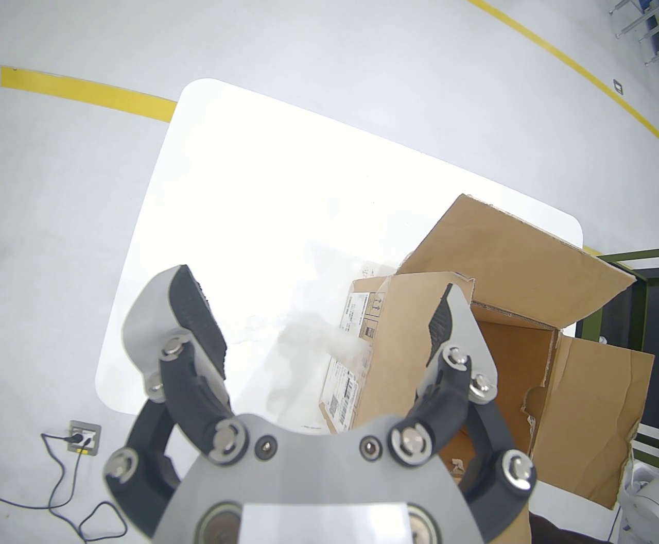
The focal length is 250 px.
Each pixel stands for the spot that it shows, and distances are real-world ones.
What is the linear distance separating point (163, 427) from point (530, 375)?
0.51 m

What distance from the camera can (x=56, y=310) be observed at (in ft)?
2.80

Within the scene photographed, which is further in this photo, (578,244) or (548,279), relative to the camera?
(578,244)

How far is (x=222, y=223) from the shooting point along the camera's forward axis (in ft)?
1.39

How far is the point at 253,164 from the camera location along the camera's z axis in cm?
43.9

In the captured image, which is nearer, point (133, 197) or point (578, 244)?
point (578, 244)

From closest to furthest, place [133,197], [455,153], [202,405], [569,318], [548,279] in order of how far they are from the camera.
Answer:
[202,405] → [548,279] → [569,318] → [133,197] → [455,153]

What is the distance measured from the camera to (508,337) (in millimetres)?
437

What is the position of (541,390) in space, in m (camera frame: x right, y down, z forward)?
(0.347, 0.182, 0.362)

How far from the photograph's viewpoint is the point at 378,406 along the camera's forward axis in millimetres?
257

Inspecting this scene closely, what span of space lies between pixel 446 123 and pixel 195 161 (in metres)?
1.38

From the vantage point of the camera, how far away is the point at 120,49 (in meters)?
0.95

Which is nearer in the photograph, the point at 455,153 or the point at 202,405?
the point at 202,405

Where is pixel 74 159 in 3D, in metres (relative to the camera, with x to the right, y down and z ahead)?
(-0.972, -0.452, 0.898)

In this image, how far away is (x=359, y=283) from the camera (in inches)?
17.06

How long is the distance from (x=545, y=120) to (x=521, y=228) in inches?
77.49

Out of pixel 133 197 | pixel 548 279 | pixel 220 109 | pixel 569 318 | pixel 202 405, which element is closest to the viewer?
pixel 202 405

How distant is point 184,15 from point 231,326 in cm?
148.2

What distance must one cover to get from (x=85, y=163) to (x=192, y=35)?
735 mm

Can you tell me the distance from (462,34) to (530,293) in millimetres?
1877

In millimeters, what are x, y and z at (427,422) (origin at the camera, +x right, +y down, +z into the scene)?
(29, 41, 66)

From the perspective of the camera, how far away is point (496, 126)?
53.28 inches

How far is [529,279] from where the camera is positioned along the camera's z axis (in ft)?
0.98
